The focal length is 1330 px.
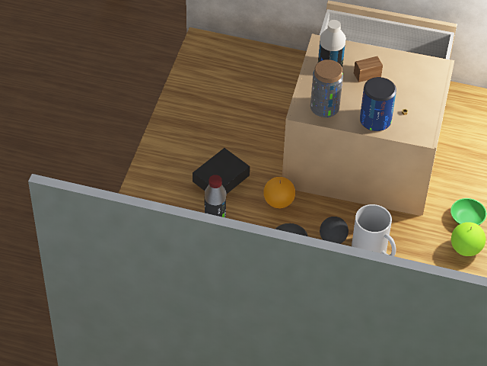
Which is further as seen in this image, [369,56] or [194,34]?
[194,34]

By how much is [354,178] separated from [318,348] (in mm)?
572

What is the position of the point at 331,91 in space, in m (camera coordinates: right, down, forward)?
(0.199, -0.208, 3.026)

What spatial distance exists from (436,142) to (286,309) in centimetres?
62.4

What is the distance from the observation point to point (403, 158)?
309.7cm

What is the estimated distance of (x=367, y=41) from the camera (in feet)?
11.21

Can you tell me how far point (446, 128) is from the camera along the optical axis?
342.0cm

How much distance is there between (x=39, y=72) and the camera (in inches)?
184.81

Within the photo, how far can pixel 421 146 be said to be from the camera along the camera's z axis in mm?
3052

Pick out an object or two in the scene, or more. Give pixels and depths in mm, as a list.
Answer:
- bowl (468,211): 3244 mm
- jar (326,88): 3019 mm

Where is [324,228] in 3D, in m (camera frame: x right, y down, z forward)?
(0.190, 0.106, 3.137)

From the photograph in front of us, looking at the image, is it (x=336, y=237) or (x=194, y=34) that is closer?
(x=336, y=237)

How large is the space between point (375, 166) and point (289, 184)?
21.5cm

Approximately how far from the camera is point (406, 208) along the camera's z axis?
10.594ft

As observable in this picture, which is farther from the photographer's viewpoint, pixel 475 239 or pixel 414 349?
pixel 475 239

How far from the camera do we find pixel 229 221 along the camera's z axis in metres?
2.53

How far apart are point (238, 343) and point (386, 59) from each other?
0.83 metres

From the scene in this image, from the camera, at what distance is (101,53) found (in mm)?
4758
